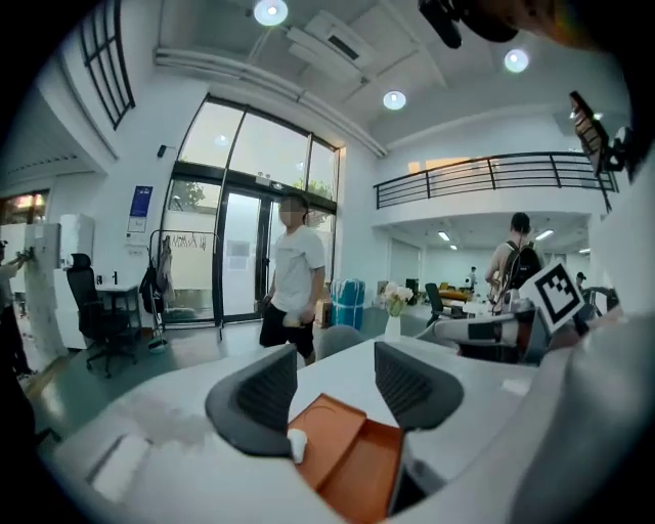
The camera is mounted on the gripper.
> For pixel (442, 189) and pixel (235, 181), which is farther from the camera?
Pixel (442, 189) is farther.
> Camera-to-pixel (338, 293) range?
The camera is 253 centimetres from pixel (338, 293).
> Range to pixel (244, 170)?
It's 229 centimetres away.
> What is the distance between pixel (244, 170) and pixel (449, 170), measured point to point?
~420 centimetres
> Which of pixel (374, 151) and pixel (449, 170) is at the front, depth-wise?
Should be pixel (449, 170).
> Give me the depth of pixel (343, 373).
Its depth is about 55 centimetres.
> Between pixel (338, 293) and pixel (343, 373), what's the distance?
Roughly 199 centimetres.
